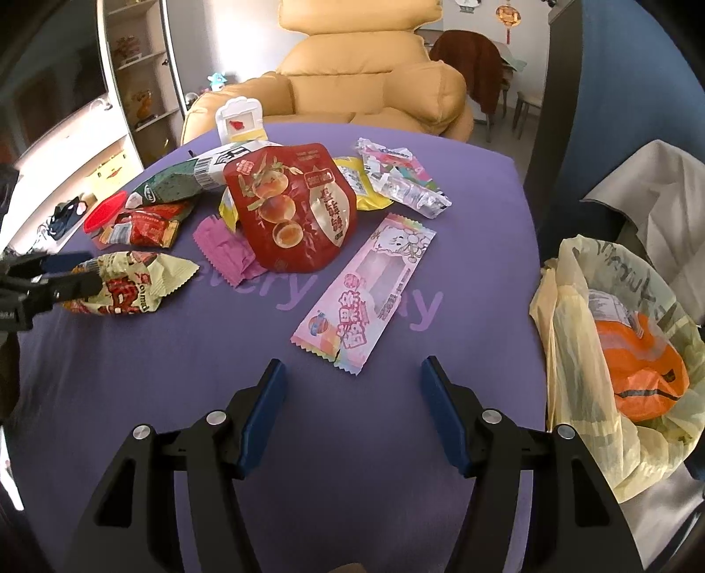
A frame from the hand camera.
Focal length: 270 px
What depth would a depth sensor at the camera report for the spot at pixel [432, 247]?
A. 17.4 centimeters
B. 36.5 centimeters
A.

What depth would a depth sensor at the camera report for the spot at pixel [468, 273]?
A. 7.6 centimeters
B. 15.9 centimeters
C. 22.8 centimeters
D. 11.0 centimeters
B.

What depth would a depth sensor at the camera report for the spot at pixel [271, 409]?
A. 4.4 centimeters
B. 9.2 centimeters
B.

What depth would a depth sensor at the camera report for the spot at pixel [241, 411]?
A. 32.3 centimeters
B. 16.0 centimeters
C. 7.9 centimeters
C.

